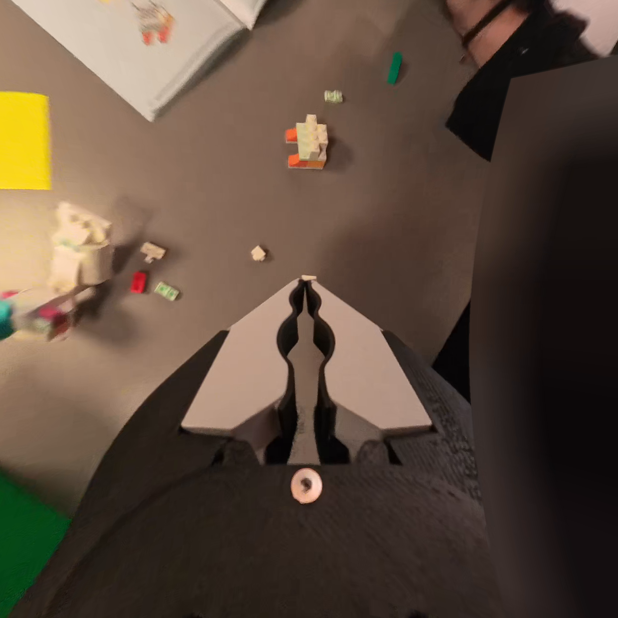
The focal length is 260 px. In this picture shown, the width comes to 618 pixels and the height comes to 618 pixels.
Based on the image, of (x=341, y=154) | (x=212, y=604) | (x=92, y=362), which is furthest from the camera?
(x=341, y=154)

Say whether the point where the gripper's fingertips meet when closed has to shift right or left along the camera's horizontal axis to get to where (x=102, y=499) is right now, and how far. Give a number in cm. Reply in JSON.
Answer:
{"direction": "left", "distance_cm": 4.1}

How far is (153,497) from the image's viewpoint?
0.052 metres

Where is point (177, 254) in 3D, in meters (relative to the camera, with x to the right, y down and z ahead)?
(-0.112, -0.047, 0.221)

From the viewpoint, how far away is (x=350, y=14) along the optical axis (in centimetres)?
25.8

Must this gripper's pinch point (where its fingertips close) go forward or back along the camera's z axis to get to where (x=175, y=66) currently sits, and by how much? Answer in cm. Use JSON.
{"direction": "forward", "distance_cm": 7.0}

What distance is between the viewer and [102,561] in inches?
1.63

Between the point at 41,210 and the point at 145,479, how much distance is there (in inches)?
10.17

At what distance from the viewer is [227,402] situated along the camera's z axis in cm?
7.0

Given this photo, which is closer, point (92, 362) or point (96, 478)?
point (96, 478)

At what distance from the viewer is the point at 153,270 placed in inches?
8.55

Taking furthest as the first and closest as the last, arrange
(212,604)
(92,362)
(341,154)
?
(341,154), (92,362), (212,604)

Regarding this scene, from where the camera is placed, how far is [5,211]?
0.200 m

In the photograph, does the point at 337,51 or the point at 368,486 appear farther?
the point at 337,51

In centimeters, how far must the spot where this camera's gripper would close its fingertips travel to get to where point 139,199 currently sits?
17.5

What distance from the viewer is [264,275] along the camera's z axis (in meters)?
0.233

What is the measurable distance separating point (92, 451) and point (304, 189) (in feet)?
0.926

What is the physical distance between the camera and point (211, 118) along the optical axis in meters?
0.231

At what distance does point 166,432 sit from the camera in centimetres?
6.3

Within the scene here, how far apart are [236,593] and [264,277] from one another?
0.209 meters

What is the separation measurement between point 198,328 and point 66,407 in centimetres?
11.4

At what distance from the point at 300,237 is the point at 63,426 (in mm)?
244

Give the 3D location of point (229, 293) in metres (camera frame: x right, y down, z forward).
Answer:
(-0.069, -0.014, 0.227)

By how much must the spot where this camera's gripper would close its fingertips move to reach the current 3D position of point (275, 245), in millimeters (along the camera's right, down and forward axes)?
(-31, -43, 84)

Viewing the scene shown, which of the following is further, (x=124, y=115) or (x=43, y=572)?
(x=124, y=115)

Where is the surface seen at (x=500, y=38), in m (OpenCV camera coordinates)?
(0.179, -0.253, 0.243)

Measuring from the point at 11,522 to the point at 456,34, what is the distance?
0.570m
